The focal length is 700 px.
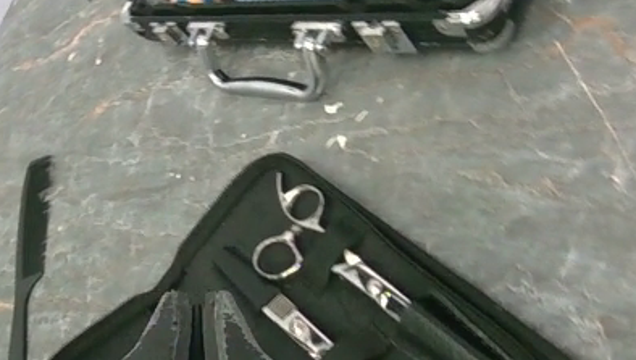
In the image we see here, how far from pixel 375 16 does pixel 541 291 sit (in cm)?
15.9

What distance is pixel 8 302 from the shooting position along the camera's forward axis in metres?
0.506

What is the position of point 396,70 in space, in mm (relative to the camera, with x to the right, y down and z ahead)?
(41, -60, 400)

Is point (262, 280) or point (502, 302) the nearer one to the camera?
point (502, 302)

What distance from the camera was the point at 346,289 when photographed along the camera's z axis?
34.3 centimetres

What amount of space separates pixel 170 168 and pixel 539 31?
0.241 m

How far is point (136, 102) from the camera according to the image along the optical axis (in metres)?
0.527

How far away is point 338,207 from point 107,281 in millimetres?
184

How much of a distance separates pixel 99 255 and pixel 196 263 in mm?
103

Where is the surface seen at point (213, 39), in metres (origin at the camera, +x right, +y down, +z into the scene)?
(-0.069, -0.091, 0.456)

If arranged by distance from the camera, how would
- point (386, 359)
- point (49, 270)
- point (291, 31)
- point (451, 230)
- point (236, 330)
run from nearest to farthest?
point (236, 330), point (386, 359), point (451, 230), point (291, 31), point (49, 270)

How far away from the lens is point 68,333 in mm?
453

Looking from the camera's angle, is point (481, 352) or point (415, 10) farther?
point (415, 10)

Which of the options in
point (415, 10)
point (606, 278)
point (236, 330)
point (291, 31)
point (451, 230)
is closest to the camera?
point (236, 330)

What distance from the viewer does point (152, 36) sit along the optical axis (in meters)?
0.518

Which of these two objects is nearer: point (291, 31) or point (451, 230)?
point (451, 230)

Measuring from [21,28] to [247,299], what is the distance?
0.481 meters

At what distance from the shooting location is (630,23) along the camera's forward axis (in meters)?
0.339

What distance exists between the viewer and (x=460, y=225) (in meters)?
0.336

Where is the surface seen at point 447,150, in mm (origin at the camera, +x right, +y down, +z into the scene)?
(62, -14, 359)

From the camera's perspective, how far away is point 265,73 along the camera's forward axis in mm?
459

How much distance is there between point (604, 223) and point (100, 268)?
0.312m

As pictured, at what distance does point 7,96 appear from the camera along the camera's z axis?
0.657m
